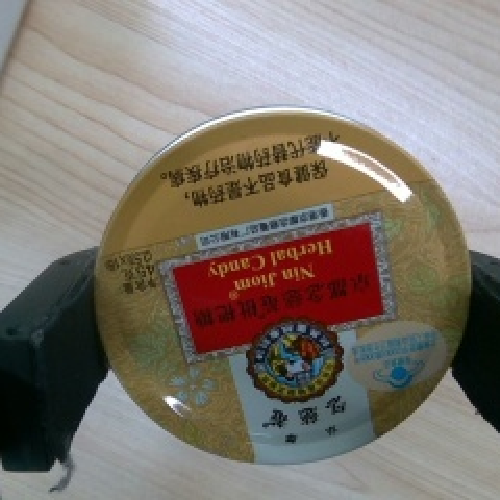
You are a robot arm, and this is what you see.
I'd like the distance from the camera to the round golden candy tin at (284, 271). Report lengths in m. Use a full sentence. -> From the lens, the round golden candy tin at (284, 271) is about 0.077 metres away.
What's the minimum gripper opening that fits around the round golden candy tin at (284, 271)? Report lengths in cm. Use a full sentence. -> The round golden candy tin at (284, 271) is roughly 6.5 centimetres across.
